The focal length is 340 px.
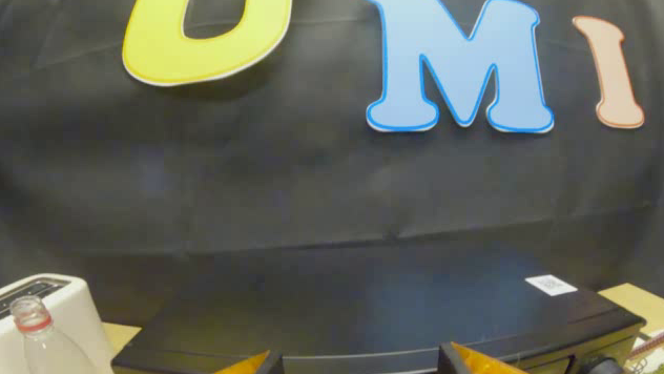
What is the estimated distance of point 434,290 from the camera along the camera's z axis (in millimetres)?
248

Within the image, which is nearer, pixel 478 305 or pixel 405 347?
pixel 405 347

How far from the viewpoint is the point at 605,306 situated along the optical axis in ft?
0.553

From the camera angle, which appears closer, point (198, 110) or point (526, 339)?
point (526, 339)

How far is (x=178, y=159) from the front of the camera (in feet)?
1.599

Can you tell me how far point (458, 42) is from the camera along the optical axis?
20.01 inches

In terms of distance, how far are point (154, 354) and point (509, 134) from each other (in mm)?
585

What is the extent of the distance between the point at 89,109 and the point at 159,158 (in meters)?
0.184

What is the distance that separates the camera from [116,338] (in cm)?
44.5

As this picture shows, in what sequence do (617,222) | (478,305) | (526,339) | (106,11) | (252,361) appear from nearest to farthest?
1. (252,361)
2. (526,339)
3. (478,305)
4. (106,11)
5. (617,222)

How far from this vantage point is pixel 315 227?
0.511 meters

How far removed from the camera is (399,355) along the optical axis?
0.160 m

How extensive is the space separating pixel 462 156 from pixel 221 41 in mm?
445

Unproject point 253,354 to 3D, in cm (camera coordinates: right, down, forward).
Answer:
(-4.6, 10.7, 16.6)

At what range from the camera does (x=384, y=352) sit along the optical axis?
16.5cm

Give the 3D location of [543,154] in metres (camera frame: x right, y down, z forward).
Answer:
(0.380, -0.072, 0.520)

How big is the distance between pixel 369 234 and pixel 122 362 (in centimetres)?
41.7
